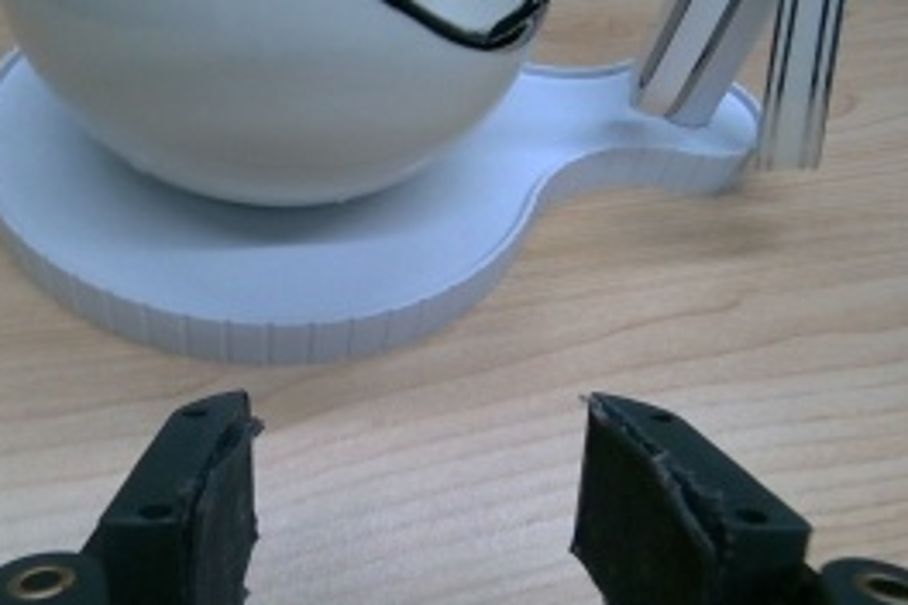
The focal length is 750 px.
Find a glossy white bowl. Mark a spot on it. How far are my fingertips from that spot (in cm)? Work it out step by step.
Where the fingertips would meet: pixel (411, 459), depth ≈ 11.4 cm
Glossy white bowl: pixel (280, 101), depth ≈ 14.8 cm
Forward = object depth - fingertip depth = 14.8 - 11.4 = 3.4 cm
Right of the fingertips ≈ -2.3 cm
Down from the fingertips ≈ -6.9 cm
Straight-line distance = sqrt(forward^2 + right^2 + down^2) = sqrt(3.4^2 + (-2.3)^2 + (-6.9)^2) = 8.0 cm
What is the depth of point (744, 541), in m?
0.070
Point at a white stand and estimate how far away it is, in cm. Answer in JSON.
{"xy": [242, 283], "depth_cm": 19.0}
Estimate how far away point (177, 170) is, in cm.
17.2
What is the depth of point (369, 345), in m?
0.195
